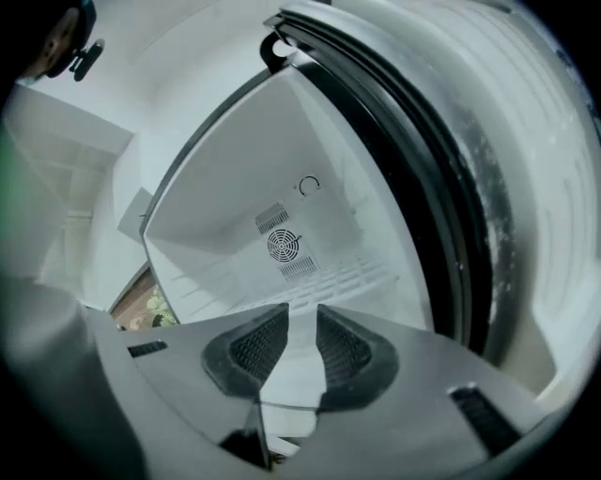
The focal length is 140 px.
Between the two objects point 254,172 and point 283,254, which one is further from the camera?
point 283,254

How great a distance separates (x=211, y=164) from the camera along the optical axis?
0.523ft

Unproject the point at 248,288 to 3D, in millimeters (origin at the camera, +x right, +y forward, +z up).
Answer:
(-147, 374, -146)

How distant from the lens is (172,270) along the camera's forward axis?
0.737ft

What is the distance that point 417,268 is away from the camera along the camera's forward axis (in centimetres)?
8.7

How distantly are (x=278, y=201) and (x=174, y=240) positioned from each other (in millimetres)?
252

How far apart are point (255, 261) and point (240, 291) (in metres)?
0.095

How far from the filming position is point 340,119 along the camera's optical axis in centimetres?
8.7

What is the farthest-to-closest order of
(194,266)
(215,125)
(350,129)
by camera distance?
(194,266), (215,125), (350,129)

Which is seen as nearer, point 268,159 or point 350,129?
point 350,129

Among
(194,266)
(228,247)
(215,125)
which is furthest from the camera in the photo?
(228,247)

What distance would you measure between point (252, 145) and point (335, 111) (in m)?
0.123

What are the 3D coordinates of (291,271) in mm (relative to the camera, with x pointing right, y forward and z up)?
(-22, 339, -85)

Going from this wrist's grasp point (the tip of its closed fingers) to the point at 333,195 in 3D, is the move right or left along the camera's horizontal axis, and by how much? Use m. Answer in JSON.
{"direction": "right", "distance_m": 0.077}

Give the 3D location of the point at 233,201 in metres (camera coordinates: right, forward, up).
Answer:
(-0.140, 0.276, 0.074)

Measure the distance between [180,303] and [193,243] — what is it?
0.463ft

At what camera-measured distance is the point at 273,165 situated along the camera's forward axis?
9.08 inches

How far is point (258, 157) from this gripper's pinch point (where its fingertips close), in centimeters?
20.1

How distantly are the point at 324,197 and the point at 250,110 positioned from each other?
0.212 m

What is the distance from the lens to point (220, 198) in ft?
0.791

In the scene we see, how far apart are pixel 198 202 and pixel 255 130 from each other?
161mm

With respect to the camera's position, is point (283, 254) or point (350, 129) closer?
point (350, 129)

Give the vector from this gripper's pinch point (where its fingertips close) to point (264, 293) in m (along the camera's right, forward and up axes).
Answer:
(-0.093, 0.263, -0.106)

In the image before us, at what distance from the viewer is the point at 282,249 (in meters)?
0.333

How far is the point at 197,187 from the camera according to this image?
0.183 meters

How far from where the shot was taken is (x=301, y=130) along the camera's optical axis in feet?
0.558

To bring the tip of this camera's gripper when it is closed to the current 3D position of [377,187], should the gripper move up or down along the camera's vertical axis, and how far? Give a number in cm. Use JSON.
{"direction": "up", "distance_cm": 8.7}
